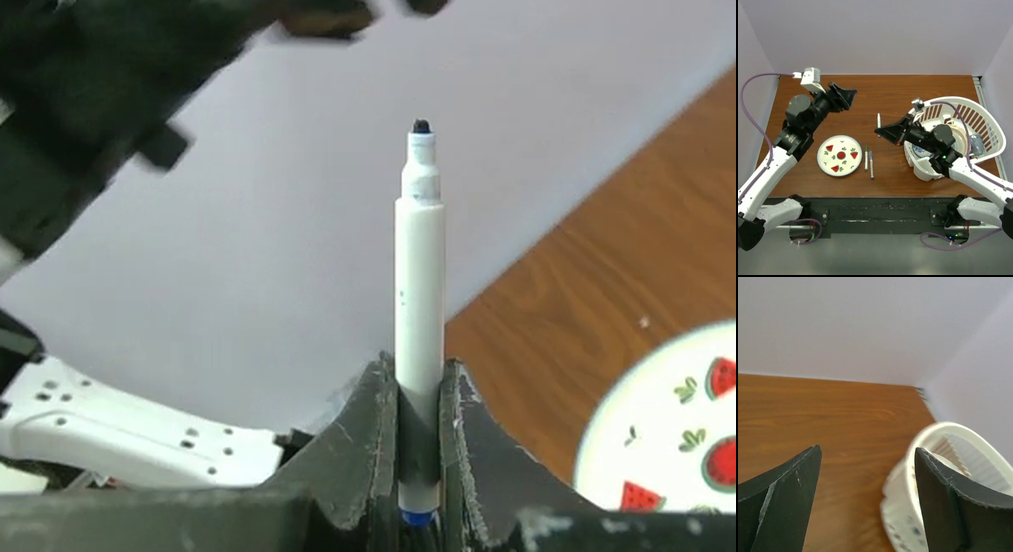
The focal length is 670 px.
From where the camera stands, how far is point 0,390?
0.47 m

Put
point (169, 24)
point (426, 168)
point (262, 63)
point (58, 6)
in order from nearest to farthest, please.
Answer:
point (426, 168), point (169, 24), point (58, 6), point (262, 63)

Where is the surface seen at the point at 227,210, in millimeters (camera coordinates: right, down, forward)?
(-147, -69, 719)

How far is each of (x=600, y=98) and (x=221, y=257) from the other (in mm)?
452

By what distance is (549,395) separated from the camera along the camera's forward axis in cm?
56.7

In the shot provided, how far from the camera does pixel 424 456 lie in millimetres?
122

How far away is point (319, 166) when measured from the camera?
0.71m

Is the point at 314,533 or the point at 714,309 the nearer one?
the point at 314,533

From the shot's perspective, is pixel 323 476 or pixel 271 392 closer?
pixel 323 476

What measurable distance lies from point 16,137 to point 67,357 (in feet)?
1.74

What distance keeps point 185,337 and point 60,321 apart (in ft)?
0.43

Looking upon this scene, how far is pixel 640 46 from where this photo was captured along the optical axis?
0.71 metres

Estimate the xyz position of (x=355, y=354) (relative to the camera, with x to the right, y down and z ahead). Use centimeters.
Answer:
(-1.4, 9.7, 81.6)

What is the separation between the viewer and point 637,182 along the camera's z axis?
68.1 cm

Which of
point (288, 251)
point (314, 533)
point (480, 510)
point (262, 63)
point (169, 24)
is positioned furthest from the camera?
point (288, 251)

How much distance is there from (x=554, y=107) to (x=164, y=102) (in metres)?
0.54

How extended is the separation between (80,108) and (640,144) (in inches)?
25.12

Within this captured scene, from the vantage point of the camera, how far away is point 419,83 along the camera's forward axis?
69.1 cm

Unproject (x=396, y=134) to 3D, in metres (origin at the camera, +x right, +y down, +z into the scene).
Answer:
(0.031, -0.150, 0.709)

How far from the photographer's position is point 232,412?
827mm

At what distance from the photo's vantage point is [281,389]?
0.82 m

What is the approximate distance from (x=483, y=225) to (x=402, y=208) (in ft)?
2.17

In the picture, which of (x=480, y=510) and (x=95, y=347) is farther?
(x=95, y=347)
